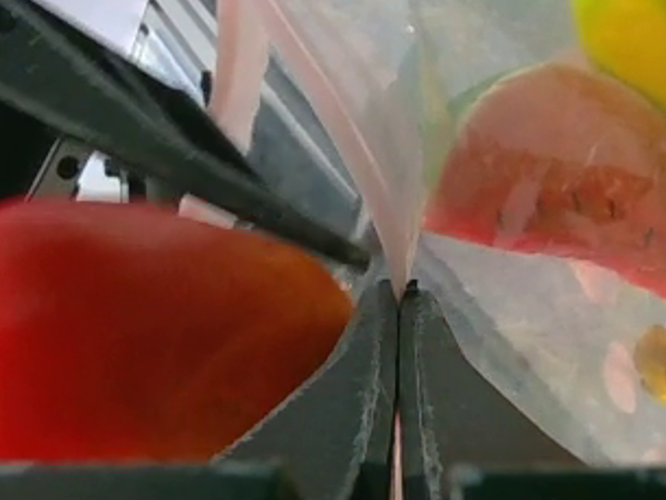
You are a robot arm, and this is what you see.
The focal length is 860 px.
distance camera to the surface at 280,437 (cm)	9
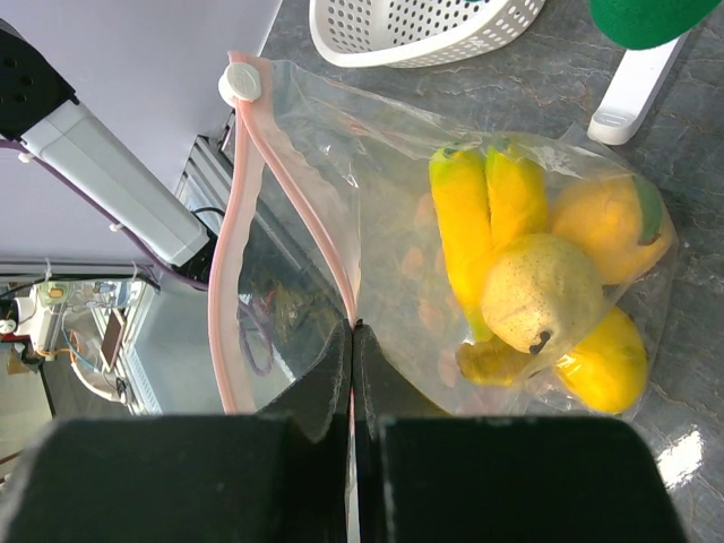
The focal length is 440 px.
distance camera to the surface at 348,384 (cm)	10
